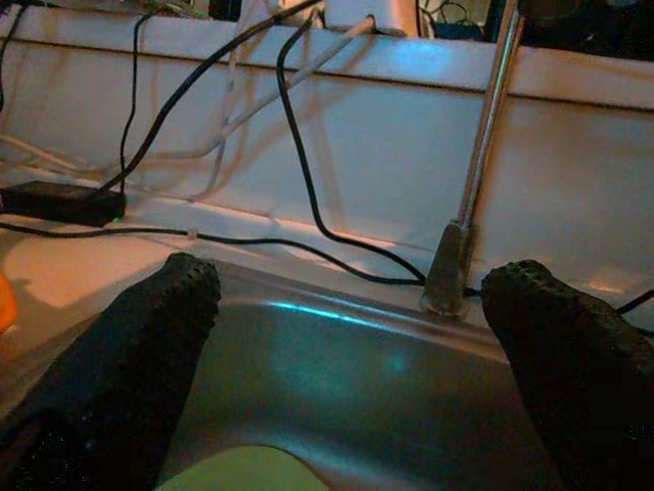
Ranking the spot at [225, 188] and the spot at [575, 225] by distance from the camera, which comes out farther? spot at [225, 188]
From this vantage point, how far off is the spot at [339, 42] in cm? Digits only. 33.7
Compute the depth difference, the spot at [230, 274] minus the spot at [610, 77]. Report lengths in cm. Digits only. 9.5
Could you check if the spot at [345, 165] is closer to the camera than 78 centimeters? Yes
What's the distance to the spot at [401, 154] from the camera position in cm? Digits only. 39.1
